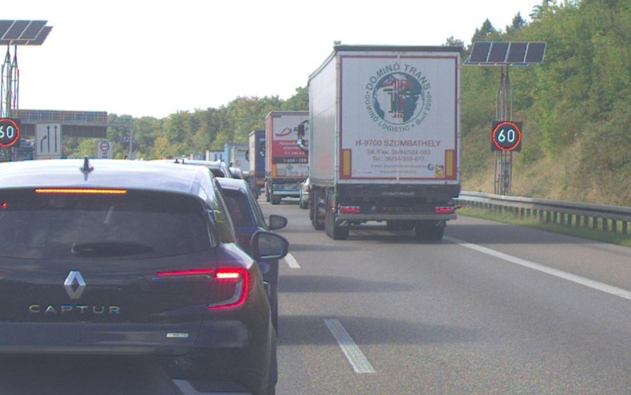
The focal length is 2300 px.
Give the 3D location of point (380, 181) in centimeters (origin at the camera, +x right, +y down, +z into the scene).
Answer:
(131, -33, 4637)

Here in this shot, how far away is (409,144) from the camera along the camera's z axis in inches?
1825

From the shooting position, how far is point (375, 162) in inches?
1815

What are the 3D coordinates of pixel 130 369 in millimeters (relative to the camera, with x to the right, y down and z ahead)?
(-789, 728, 9808)

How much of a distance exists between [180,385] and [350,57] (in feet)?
120

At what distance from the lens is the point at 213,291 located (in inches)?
391

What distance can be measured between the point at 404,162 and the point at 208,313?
36549 millimetres

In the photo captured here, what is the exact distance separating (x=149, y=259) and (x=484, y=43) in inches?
1452

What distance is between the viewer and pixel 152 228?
9.99m

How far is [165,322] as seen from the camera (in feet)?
32.2

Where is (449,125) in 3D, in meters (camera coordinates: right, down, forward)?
(2.70, -1.43, 46.41)

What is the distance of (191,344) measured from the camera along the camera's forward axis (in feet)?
32.4

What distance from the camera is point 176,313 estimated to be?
986 cm

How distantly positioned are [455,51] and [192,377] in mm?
36874

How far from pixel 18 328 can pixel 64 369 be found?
26cm

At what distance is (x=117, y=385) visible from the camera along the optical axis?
9832mm

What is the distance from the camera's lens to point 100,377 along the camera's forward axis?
32.2 ft
